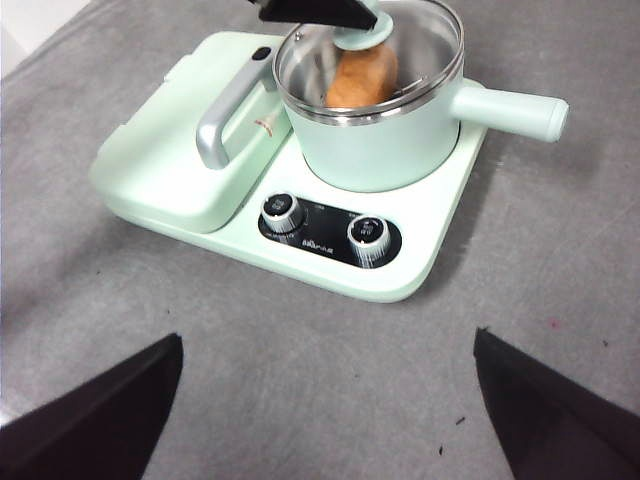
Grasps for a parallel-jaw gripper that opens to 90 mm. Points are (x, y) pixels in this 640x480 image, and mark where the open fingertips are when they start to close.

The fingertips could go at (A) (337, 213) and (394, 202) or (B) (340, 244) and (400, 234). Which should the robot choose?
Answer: B

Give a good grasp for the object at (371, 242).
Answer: [[338, 247], [402, 232]]

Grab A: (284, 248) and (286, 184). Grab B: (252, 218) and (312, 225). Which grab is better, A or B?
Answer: B

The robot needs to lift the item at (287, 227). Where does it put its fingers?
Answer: [[262, 195], [311, 236]]

